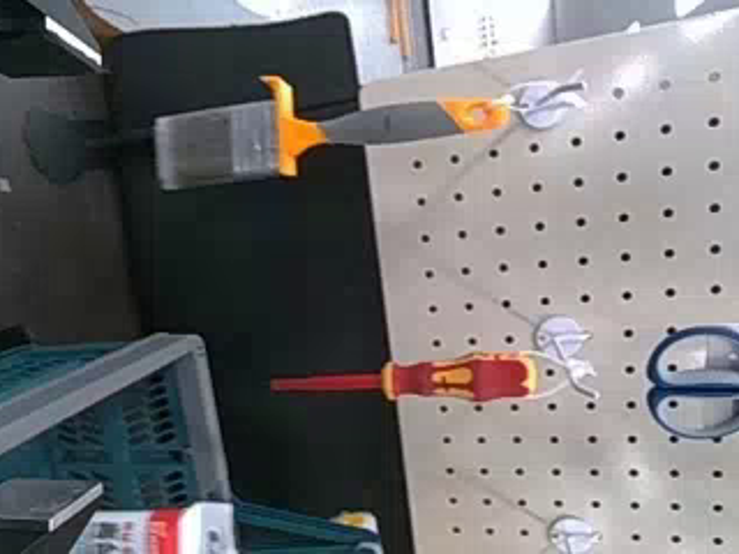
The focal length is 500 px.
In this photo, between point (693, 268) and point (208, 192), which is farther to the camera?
point (208, 192)

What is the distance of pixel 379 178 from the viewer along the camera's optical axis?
1.312 feet

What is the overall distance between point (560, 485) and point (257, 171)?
1.132ft

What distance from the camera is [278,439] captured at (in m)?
0.481

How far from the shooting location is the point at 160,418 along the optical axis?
354 millimetres

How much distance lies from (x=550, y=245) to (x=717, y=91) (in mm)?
145

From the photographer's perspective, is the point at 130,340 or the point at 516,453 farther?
the point at 130,340

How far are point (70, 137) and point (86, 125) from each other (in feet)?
0.080

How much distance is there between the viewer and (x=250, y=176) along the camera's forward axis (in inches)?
13.09

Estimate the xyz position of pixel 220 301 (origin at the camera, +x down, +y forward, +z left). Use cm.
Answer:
(2.3, 46.3, 13.9)

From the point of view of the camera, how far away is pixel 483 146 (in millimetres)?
378

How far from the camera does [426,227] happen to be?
0.399m

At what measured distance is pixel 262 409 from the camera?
477mm

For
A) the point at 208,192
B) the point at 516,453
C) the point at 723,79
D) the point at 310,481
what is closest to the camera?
the point at 723,79

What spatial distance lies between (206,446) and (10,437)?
15.5cm

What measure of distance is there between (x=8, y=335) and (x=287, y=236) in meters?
0.228

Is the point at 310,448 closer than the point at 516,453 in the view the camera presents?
No

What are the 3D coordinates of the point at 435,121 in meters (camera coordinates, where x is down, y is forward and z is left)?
(-0.093, 0.301, -0.039)

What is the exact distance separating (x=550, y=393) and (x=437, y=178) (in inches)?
7.57

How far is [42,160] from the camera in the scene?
1.329 feet

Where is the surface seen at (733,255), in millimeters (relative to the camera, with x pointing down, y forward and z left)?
(-15, 354, -254)

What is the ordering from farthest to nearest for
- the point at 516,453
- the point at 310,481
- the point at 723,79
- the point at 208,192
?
the point at 310,481 > the point at 208,192 > the point at 516,453 > the point at 723,79

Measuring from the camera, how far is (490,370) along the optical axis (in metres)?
0.322
